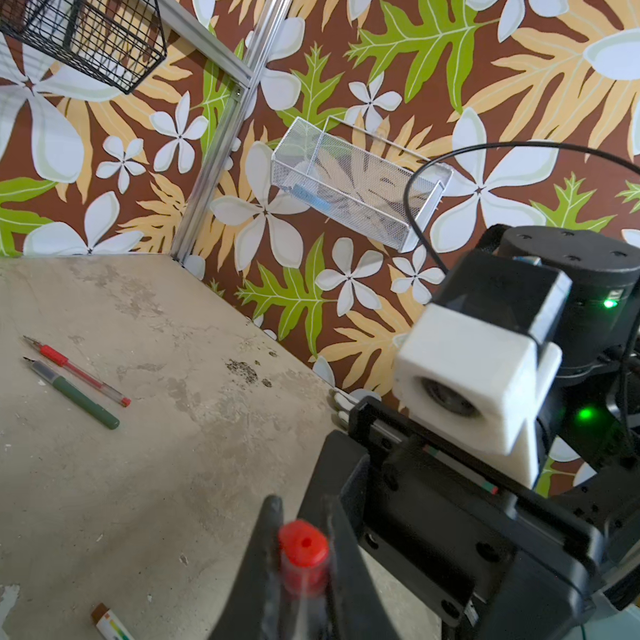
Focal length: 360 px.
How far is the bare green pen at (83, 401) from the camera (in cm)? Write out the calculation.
True span: about 12.4 cm
Edges: (25, 357), (117, 426)
Span in pixels = sqrt((117 - 25)^2 + (426 - 357)^2) = 115 px
Distance = focal length * true span / span in pixels = 360 * 12.4 / 115 = 38.8 cm
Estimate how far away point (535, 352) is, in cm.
8.7
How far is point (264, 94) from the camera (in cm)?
74.6
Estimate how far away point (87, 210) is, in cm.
61.7
